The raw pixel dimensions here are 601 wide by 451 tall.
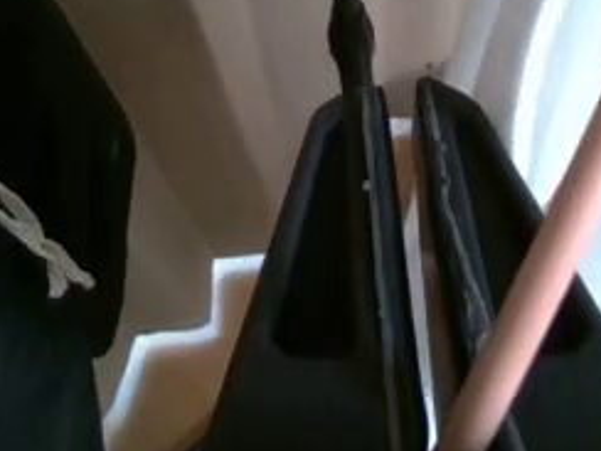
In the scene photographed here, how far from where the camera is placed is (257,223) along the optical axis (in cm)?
123.4

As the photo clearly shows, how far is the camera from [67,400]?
1.757ft

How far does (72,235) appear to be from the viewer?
1.823 feet

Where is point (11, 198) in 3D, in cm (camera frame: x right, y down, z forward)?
(-16.0, -1.6, 45.1)

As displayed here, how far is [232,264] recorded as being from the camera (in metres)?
1.29

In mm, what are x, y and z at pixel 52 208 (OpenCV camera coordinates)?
(-160, -12, 527)

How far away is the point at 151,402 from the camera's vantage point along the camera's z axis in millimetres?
1280

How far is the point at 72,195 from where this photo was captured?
566mm

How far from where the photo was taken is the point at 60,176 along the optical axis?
0.55 m

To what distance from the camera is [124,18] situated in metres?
0.79

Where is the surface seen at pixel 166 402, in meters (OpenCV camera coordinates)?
(-0.206, 0.272, 1.277)

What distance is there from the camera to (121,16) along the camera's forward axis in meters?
0.79
